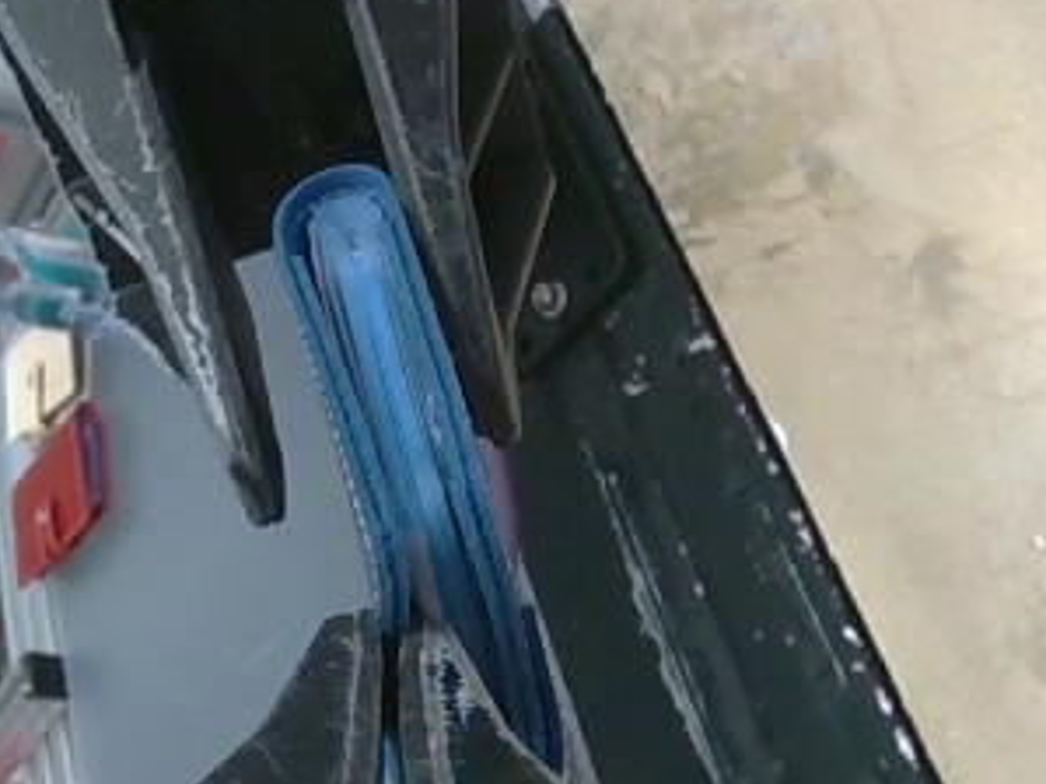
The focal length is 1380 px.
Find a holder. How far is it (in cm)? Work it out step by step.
Location: (414, 400)
Endpoints: (353, 493), (477, 454)
Size in the image = √((477 − 353)² + (493 − 454)²) = 130 px
Physical size ≈ 1.4 cm
Distance = focal length × physical size ÷ size in the image = 1380 × 1.4 ÷ 130 = 14.9 cm
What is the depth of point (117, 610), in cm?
79.1
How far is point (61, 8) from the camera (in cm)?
18.6
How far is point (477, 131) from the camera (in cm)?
20.6
